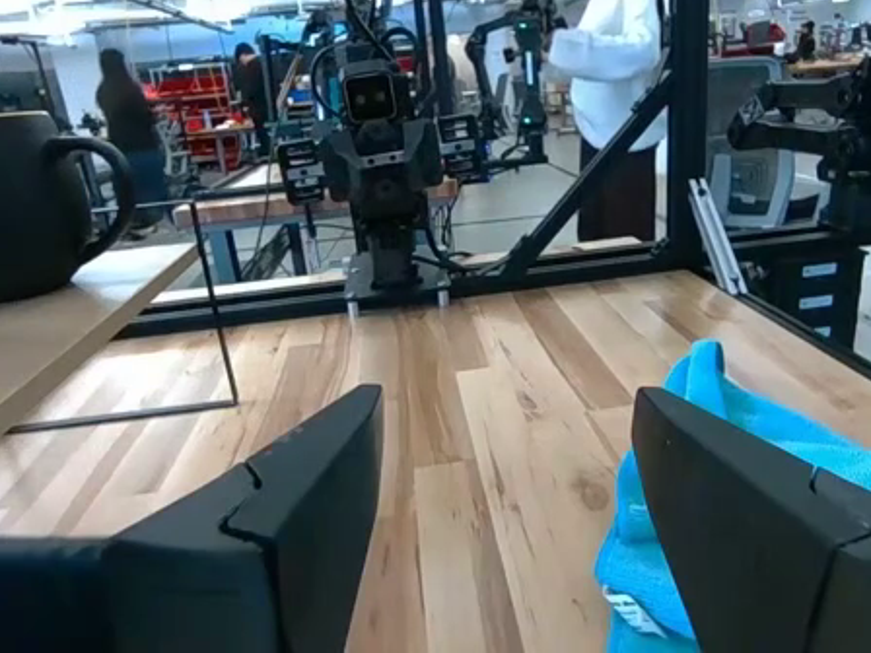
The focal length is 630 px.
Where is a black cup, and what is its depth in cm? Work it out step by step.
Pixel: (6, 195)
Endpoints: (12, 113), (54, 289)
Span in the image = sqrt((54 - 12)^2 + (289 - 113)^2) = 181 px
Real span: about 10.8 cm
Depth = focal length * real span / span in the image = 630 * 10.8 / 181 = 37.6 cm
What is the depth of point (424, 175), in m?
0.588
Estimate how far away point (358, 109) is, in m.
0.603
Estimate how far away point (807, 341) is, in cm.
56.8
